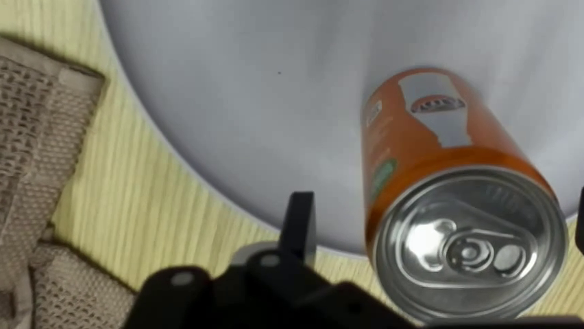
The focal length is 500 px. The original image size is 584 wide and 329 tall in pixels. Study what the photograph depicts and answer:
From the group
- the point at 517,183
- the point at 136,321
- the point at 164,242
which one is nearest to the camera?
the point at 136,321

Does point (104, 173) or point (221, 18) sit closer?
point (221, 18)

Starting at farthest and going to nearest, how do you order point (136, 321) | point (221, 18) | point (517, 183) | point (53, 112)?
point (53, 112), point (221, 18), point (517, 183), point (136, 321)

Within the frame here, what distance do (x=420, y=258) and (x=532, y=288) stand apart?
35 millimetres

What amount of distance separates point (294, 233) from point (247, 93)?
114mm

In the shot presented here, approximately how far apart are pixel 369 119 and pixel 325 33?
0.149 feet

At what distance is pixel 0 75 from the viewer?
9.10 inches

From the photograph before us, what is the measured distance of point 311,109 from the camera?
232mm

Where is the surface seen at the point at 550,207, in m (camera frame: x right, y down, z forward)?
(0.070, 0.012, 0.128)

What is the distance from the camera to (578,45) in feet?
0.68

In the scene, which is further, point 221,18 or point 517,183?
point 221,18

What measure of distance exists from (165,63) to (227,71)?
0.03 metres

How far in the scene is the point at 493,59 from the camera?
21.4 centimetres

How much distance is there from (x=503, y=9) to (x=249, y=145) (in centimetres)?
13.0

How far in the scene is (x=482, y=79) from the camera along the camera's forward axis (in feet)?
0.71

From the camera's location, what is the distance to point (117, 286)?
10.99 inches

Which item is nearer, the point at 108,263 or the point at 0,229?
the point at 0,229

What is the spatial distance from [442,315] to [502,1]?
137mm

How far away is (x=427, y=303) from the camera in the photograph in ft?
0.47

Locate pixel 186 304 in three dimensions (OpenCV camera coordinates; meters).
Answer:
(-0.020, 0.027, 0.100)

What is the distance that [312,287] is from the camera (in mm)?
103

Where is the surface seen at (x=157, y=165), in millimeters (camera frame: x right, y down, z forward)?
(-65, 1, 256)

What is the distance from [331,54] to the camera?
22.2cm
